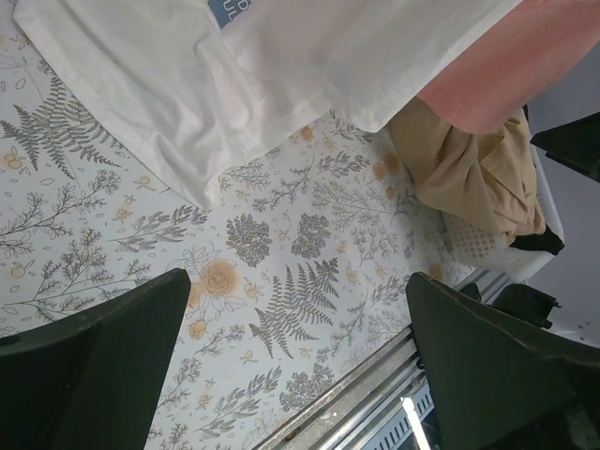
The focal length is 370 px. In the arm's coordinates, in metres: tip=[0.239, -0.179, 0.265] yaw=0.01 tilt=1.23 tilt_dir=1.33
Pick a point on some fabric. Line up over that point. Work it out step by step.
Fabric: pixel (534, 46)
Where the gripper would land: (143, 306)
Offset right in the picture ~ 0.295 m
Offset up in the picture ~ 0.263 m
Picture right, in the arm's axes = (cos(yaw), sin(yaw)) = (cos(0.01), sin(0.01)) = (1.000, 0.010)
Picture up, in the arm's axes = (-sin(yaw), cos(yaw)) = (-0.010, 1.000)
Move = offset right * picture right + offset up * picture up = 0.295 * (1.000, 0.010) + 0.263 * (-0.010, 1.000) = (0.292, 0.266) m
New position = tip + move = (0.239, -0.179) + (0.292, 0.266) = (0.531, 0.087) m
Distance to move = sqrt(0.292**2 + 0.266**2) = 0.395 m
Lined up to begin with (within 0.02 m)? 0.395 >= 0.02, so no
